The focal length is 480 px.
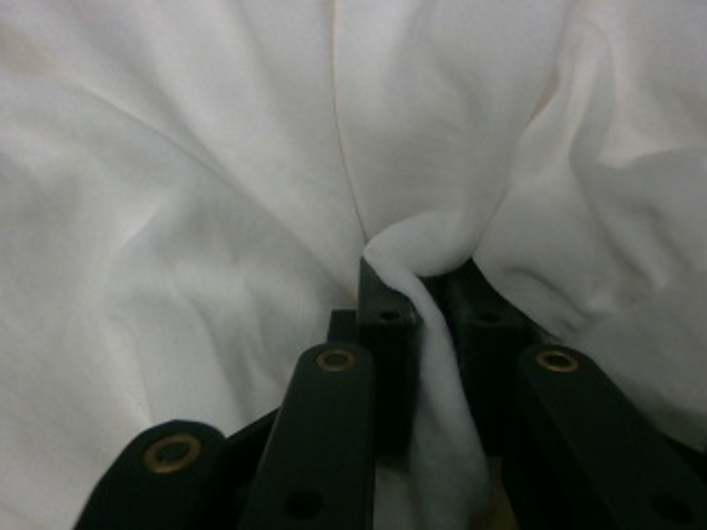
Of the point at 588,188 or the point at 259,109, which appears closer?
the point at 588,188

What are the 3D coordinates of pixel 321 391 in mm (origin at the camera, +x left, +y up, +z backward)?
(5, -18, -69)

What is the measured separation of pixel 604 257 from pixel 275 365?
0.086 metres

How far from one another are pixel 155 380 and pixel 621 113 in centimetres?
14.6

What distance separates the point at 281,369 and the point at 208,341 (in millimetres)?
19

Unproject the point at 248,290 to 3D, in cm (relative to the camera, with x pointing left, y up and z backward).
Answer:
(2.7, -0.7, -12.6)

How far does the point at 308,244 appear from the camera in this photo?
0.135 m

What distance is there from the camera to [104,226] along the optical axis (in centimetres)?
15.7

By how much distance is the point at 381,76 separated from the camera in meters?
0.142

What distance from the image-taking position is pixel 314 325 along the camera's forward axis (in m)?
0.120

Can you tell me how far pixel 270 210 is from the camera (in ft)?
0.466

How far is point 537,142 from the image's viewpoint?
5.23 inches

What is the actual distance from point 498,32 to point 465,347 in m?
0.094

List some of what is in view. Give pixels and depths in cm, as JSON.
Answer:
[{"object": "fabric", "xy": [124, 221], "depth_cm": 15.5}]

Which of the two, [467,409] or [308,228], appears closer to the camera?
[467,409]

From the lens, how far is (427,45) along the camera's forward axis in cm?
13.9

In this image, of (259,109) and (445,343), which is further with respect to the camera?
(259,109)

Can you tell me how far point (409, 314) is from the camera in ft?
0.290
